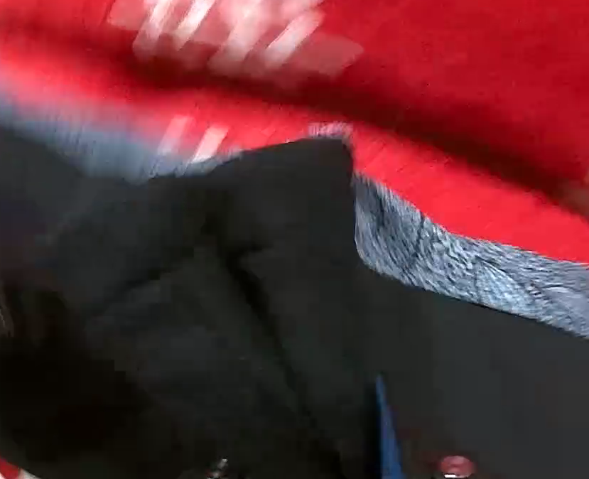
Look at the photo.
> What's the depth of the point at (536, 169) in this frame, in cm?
About 25.4 centimetres from the camera.
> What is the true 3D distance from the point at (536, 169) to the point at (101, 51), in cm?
Estimated: 37.4 centimetres.
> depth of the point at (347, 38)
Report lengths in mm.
The depth is 253 millimetres.
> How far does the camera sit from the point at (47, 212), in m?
Estimated at 0.246 metres.
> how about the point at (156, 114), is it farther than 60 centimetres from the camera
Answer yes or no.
No.
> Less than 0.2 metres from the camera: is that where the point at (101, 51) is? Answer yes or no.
No.
